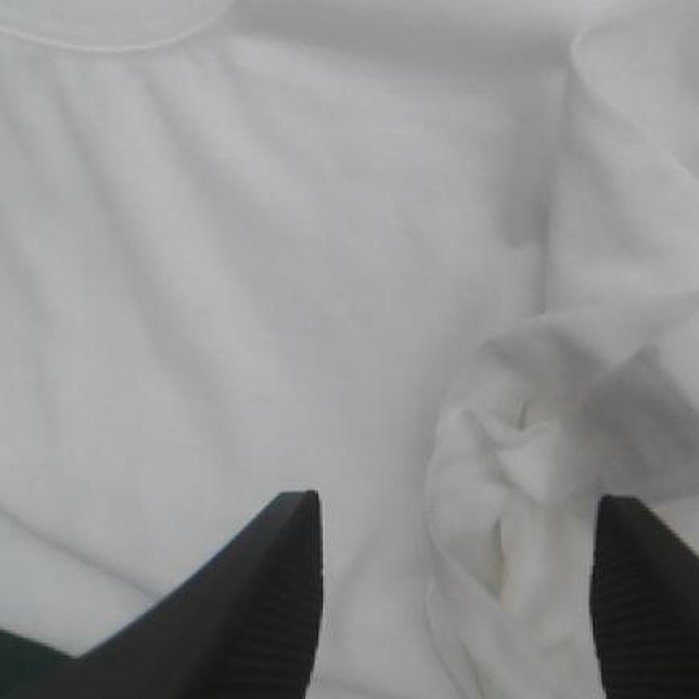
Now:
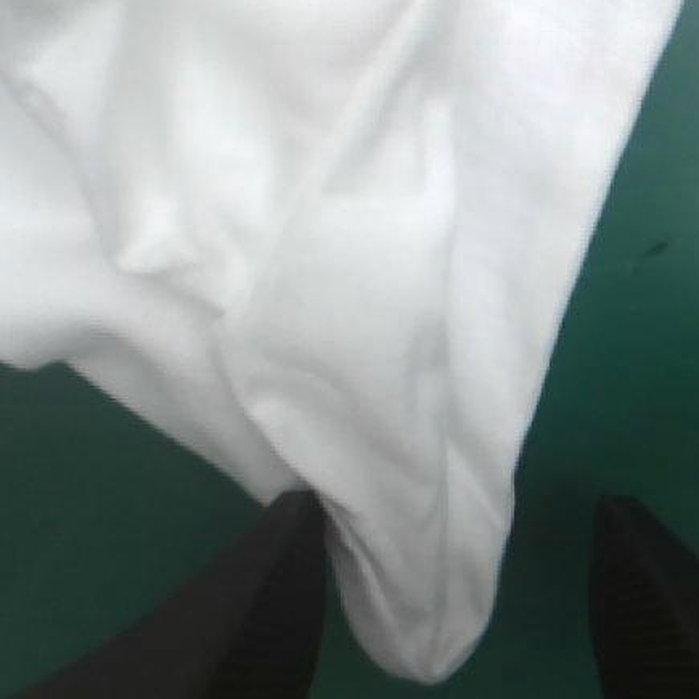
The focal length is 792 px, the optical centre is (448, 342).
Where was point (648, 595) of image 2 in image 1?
on the gripper
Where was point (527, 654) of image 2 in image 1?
out of view
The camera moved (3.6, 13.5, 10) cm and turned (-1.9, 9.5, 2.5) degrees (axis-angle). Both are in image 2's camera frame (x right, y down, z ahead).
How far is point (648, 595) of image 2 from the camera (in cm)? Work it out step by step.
Same point in image 1: it moves with the camera, so can't triangulate
Depth by eye ≈ 9.3 cm
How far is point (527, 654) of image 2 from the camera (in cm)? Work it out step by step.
Same point in image 1: out of view, so can't triangulate
Depth by eye ≈ 14.0 cm
